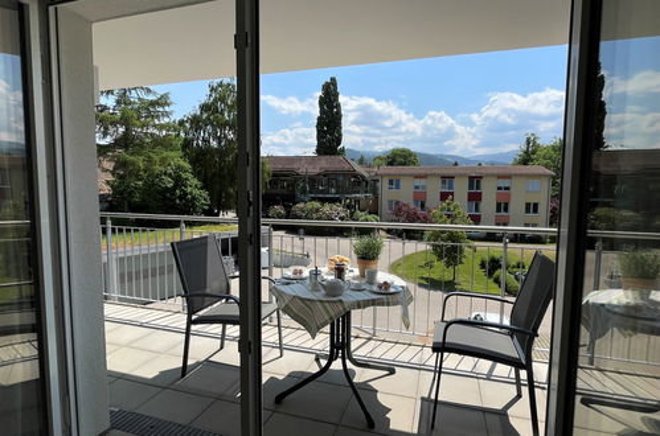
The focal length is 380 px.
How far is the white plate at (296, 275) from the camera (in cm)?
269.5
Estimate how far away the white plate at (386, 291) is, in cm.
236.9
